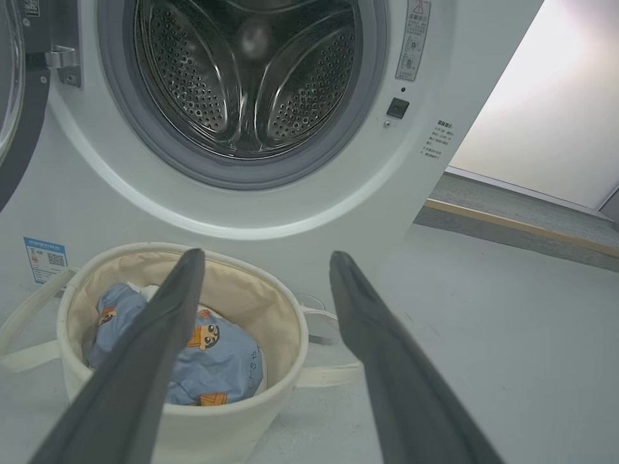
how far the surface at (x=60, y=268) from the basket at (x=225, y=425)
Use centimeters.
39.1
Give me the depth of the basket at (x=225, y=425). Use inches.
13.2
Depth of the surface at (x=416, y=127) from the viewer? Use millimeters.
415
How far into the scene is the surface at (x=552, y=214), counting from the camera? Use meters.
1.509
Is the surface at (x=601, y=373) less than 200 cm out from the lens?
yes
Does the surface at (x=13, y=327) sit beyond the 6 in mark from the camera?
yes
